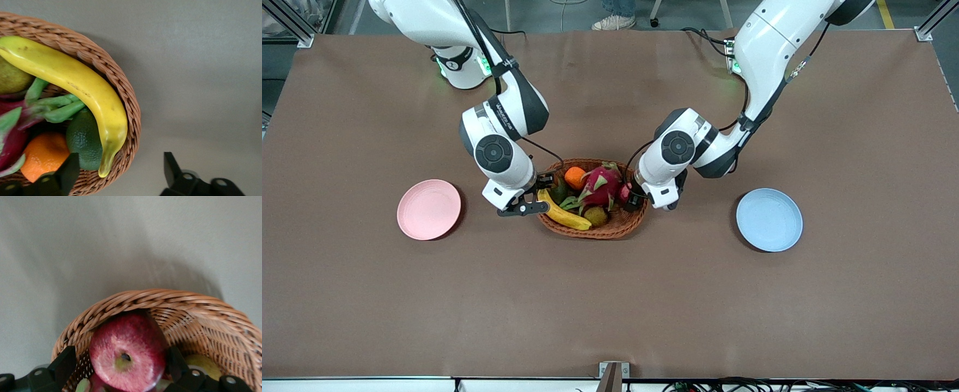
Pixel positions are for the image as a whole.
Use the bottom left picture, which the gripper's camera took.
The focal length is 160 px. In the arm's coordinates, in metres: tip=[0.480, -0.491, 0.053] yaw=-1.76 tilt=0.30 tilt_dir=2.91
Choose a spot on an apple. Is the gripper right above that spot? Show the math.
Apple: pixel (127, 357)
Spot straight below the gripper: (122, 355)
Offset right in the picture ≈ 0.006 m
Offset up in the picture ≈ 0.020 m
Picture right, in the arm's axes = (cos(yaw), sin(yaw)) = (cos(-1.76), sin(-1.76)) = (-0.188, -0.982)
Picture up, in the arm's axes = (-sin(yaw), cos(yaw)) = (0.982, -0.188)
Move = offset right × picture right + offset up × picture up = 0.006 × (-0.188, -0.982) + 0.020 × (0.982, -0.188) = (0.019, -0.010) m
Goal = tip + move = (0.480, -0.491) + (0.019, -0.010) = (0.499, -0.501) m
Length of the move = √(0.019² + (-0.010)²) = 0.021 m
Lined up (within 0.02 m)? 0.021 ≥ 0.02, so no
